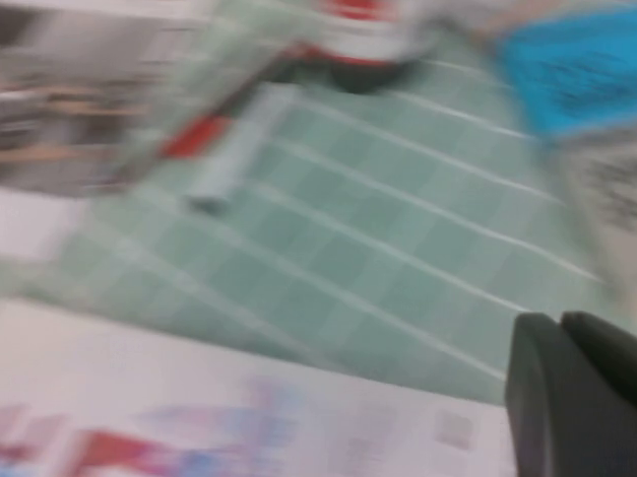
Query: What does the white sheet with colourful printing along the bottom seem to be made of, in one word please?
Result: Paper
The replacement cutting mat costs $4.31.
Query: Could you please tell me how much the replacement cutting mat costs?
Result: $4.31
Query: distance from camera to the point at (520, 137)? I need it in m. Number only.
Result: 0.406
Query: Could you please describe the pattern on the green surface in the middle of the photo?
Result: Pale straight lines
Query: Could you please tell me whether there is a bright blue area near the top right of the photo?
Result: Yes, there is a bright blue area near the top right.
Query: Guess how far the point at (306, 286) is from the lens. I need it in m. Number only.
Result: 0.355
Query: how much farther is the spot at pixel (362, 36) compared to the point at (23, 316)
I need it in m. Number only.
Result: 0.070
